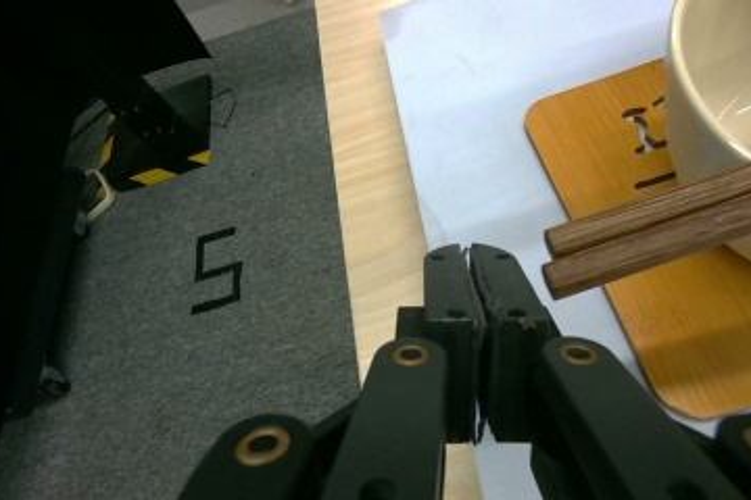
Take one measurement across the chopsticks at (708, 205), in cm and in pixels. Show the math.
True span ≈ 1.2 cm
Edge pixels: (701, 182), (721, 241)
Span in the image = √((721 - 701)² + (241 - 182)²) = 62 px
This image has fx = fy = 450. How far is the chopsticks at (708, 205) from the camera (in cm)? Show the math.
Distance = focal length · true span / span in the image = 450 · 1.2 / 62 = 8.7 cm
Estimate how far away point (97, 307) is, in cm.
104.4
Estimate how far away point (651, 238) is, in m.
0.088
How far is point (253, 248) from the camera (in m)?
1.027
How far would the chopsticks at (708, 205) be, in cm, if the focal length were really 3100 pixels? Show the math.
Distance = focal length · true span / span in the image = 3100 · 1.2 / 62 = 60.0 cm
